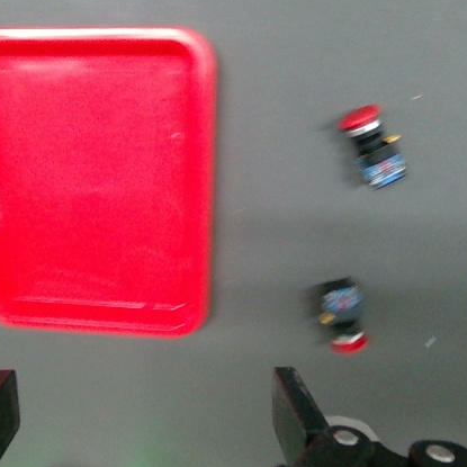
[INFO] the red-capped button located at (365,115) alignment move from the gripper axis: 19.4 centimeters right and 15.2 centimeters up
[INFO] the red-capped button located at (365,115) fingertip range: 36.5 centimeters
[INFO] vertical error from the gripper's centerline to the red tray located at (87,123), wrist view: 15.3 centimeters up
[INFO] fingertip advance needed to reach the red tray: 32.4 centimeters
